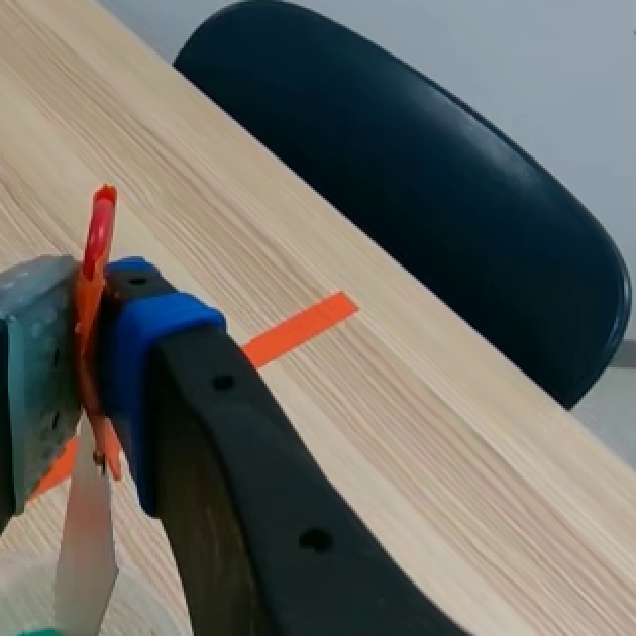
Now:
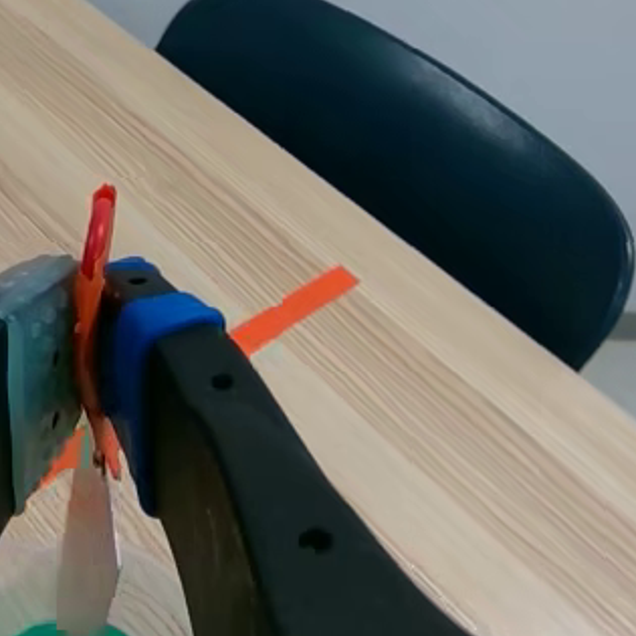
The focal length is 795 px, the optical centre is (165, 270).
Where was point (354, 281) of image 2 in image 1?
[353, 308]
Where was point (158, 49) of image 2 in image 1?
[175, 64]
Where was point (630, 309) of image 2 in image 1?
[630, 341]
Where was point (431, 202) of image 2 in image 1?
[434, 232]
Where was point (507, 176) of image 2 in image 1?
[511, 212]
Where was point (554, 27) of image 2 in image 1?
[571, 56]
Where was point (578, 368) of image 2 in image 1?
[569, 407]
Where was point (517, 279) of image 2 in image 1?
[514, 314]
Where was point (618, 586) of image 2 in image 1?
[592, 624]
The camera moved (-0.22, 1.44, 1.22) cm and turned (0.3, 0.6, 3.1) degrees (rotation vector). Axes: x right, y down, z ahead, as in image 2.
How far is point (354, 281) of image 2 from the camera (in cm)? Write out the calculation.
Match in image 1: (353, 308)
Lens distortion: small
Corrected for the turn = (353, 308) rotated by (-0.3, -0.6, -3.1) degrees = (346, 302)
Disparity in y = 302 - 281 = 21 px
Pixels from centre = 302 - 270 = 32 px
Depth = (focal length * move down - pixels from centre * move ahead) / disparity = (795 * 1.44 - 32 * 1.22) / 21 = (1144.8 - 39.04) / 21 = 1105.76 / 21 = 52.7 cm
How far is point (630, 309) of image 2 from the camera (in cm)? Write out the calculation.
Match in image 1: (630, 341)
Lens distortion: too large to triangulate
Estimated depth ≈ 147.4 cm
